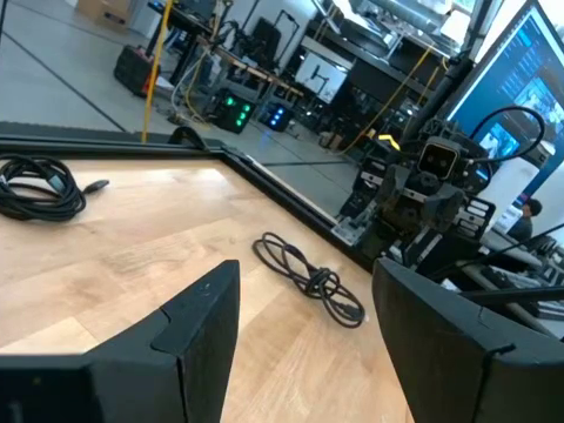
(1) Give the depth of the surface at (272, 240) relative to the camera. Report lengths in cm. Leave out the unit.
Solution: 59.9
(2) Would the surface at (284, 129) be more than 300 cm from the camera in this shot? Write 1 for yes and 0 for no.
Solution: 1
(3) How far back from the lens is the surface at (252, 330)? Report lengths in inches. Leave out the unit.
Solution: 15.0
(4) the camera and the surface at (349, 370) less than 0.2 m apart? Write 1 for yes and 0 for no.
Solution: 0
